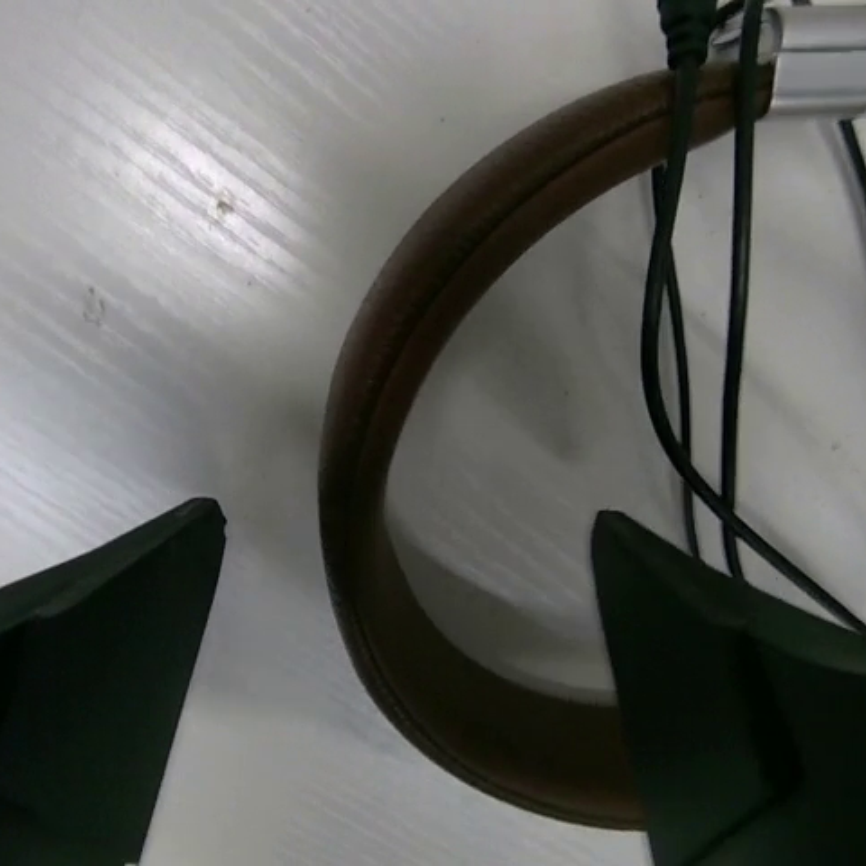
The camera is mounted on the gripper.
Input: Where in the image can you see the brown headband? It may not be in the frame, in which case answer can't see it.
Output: (368, 543)
